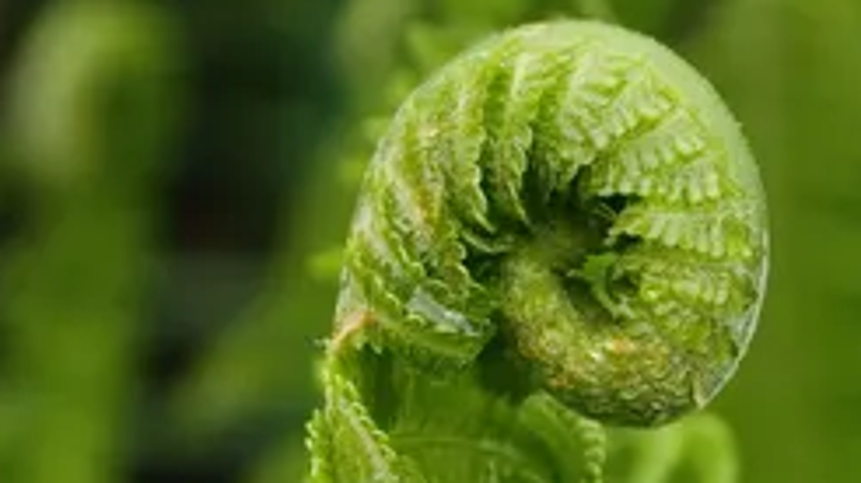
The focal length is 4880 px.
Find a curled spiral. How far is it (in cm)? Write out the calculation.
Pixel: (565, 225)
Endpoints: (365, 187), (764, 264)
Span in pixels = sqrt((764 - 365)^2 + (264 - 187)^2) = 406 px
True span: about 3.3 cm
Distance from the camera = focal length * true span / span in pixels = 4880 * 3.3 / 406 = 39.7 cm
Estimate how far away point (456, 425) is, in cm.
43.3
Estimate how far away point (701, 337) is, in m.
0.395
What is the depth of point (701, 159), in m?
0.393
